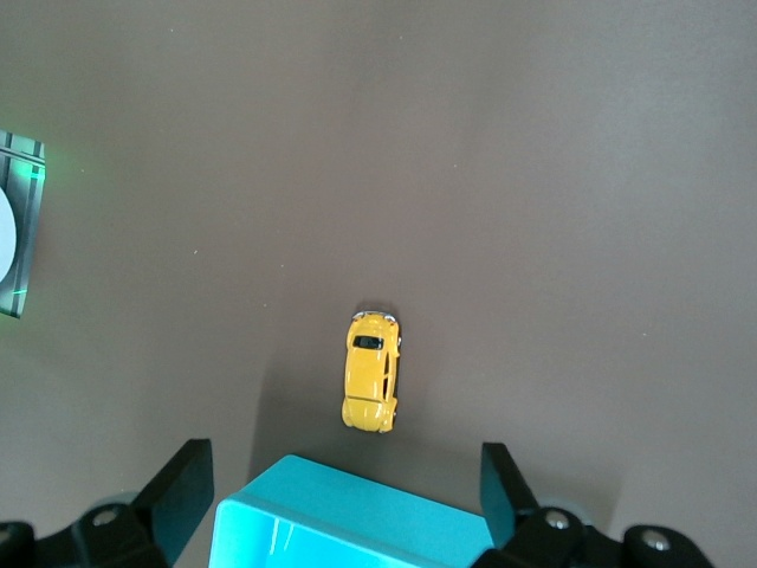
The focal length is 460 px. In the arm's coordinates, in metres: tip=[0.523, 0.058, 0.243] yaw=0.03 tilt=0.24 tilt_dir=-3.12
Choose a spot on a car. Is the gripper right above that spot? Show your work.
Car: at (371, 369)
Spot straight below the gripper: (434, 322)
Gap right in the picture ≈ -0.049 m
Gap up in the picture ≈ -0.037 m
Picture right, in the arm's axes = (cos(yaw), sin(yaw)) = (cos(0.03), sin(0.03)) = (1.000, 0.030)
Picture up, in the arm's axes = (-sin(yaw), cos(yaw)) = (-0.030, 1.000)
Move = gap right × picture right + gap up × picture up = -0.049 × (1.000, 0.030) + (-0.037) × (-0.030, 1.000) = (-0.048, -0.038) m
Goal = tip + move = (0.523, 0.058) + (-0.048, -0.038) = (0.475, 0.020) m
Distance to move = √((-0.048)² + (-0.038)²) = 0.061 m
Lined up (within 0.02 m)? 0.061 ≥ 0.02, so no
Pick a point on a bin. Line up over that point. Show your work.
Bin: at (355, 520)
Spot straight below the gripper: (434, 322)
Gap right in the picture ≈ -0.052 m
Gap up in the picture ≈ -0.145 m
Picture right, in the arm's axes = (cos(yaw), sin(yaw)) = (cos(0.03), sin(0.03)) = (1.000, 0.030)
Picture up, in the arm's axes = (-sin(yaw), cos(yaw)) = (-0.030, 1.000)
Move = gap right × picture right + gap up × picture up = -0.052 × (1.000, 0.030) + (-0.145) × (-0.030, 1.000) = (-0.048, -0.147) m
Goal = tip + move = (0.523, 0.058) + (-0.048, -0.147) = (0.475, -0.089) m
Distance to move = √((-0.048)² + (-0.147)²) = 0.155 m
Lined up already (within 0.02 m)? 0.155 ≥ 0.02, so no
